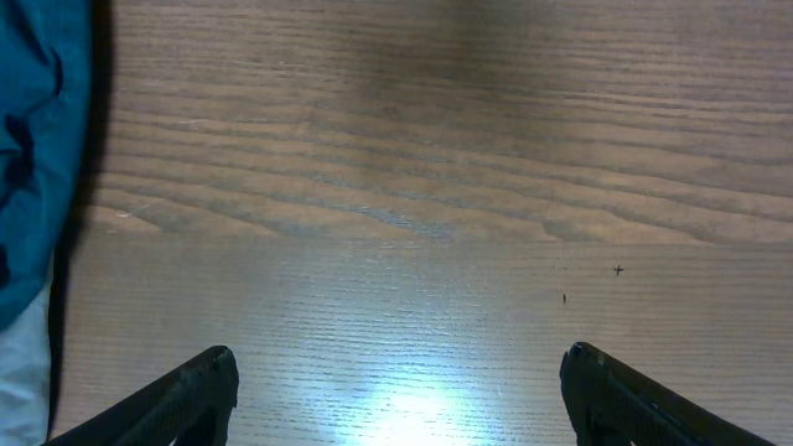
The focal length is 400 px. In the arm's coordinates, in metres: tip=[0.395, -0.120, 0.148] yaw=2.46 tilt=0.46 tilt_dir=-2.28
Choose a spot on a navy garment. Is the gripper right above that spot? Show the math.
Navy garment: pixel (45, 25)
Spot straight below the gripper: (394, 279)
Offset right in the picture ≈ -0.196 m
Offset up in the picture ≈ 0.141 m
Picture right, in the arm's axes = (cos(yaw), sin(yaw)) = (cos(2.46), sin(2.46)) = (-0.777, 0.630)
Picture up, in the arm's axes = (-sin(yaw), cos(yaw)) = (-0.630, -0.777)
Move = offset right × picture right + offset up × picture up = -0.196 × (-0.777, 0.630) + 0.141 × (-0.630, -0.777) = (0.063, -0.233) m
Goal = tip + move = (0.395, -0.120) + (0.063, -0.233) = (0.458, -0.353) m
Length of the move = √(0.063² + (-0.233)²) = 0.241 m
Lined up (within 0.02 m)? 0.241 ≥ 0.02, so no
